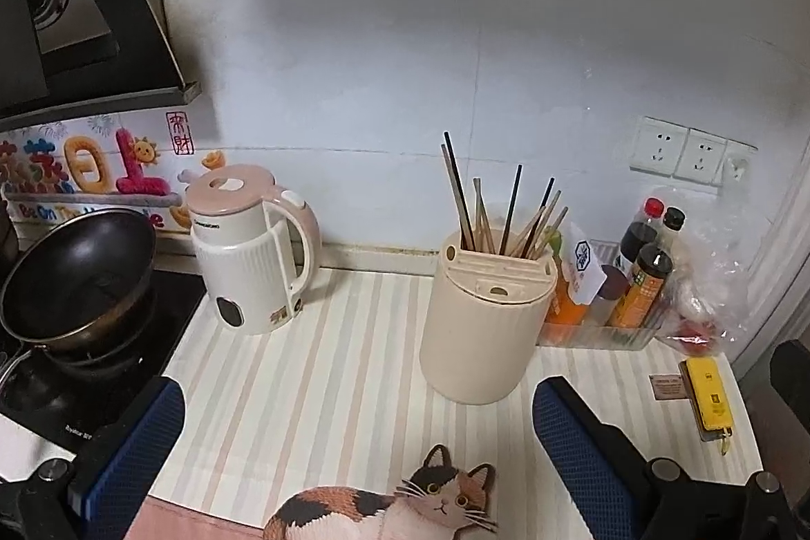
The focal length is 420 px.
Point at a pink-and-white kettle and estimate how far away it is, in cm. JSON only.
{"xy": [253, 256], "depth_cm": 56.8}
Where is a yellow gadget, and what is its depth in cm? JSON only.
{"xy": [709, 398], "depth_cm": 47.9}
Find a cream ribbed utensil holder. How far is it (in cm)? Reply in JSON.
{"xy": [481, 326], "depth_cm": 44.7}
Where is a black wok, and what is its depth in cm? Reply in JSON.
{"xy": [80, 281], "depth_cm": 64.4}
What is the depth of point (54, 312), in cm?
58.8
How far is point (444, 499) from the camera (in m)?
0.447
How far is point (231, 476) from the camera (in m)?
0.471
